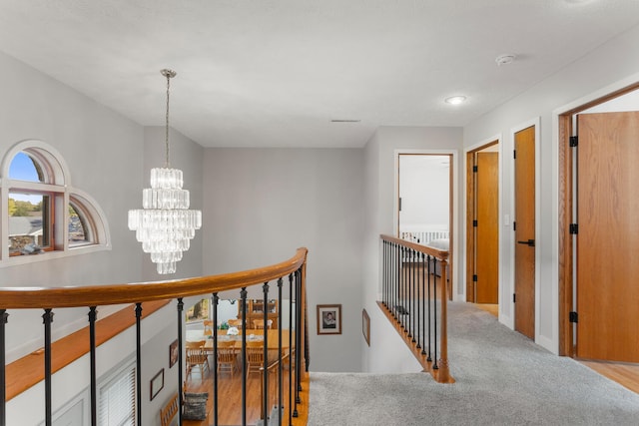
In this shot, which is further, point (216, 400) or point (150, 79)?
point (150, 79)

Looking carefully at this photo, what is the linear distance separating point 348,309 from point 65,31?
5971 mm

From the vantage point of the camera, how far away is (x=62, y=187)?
347 cm

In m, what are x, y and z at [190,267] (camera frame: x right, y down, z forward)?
(-2.27, 0.96, 6.04)

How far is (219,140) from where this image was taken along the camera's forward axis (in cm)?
611

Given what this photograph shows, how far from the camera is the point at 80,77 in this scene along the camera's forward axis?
3.21 m

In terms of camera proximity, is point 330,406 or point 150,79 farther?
point 150,79

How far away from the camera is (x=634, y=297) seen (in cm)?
277

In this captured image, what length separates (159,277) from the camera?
5109 mm

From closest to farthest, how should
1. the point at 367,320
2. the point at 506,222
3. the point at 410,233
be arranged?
1. the point at 506,222
2. the point at 367,320
3. the point at 410,233

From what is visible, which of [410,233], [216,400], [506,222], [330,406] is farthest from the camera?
[410,233]

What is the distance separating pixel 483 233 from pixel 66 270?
16.6 feet

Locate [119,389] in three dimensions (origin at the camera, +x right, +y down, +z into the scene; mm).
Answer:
(-2654, 2343, 4562)

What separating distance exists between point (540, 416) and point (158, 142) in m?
5.30

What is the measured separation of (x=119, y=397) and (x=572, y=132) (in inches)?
236

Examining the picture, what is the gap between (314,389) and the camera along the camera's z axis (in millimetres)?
2418

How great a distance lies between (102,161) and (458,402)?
14.3 feet

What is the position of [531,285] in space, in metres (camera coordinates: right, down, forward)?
(2.09, 0.72, 3.38)

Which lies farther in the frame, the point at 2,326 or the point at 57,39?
the point at 57,39

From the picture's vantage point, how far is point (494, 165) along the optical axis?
479 centimetres

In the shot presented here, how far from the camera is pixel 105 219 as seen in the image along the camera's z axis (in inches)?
163

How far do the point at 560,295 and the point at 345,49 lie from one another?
2.73m

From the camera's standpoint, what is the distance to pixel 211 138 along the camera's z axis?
5938mm
